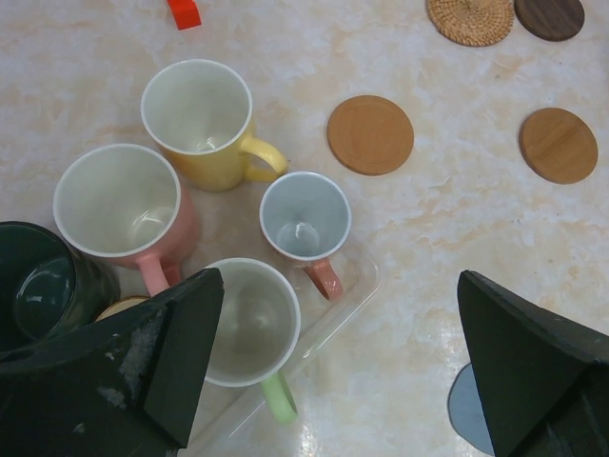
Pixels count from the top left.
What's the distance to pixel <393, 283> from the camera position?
About 0.384 m from the camera.
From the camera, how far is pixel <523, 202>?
That's 0.412 m.
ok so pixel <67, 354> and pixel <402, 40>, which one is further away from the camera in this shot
Pixel <402, 40>, I'd say.
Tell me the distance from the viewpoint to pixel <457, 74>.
0.451 m from the camera.
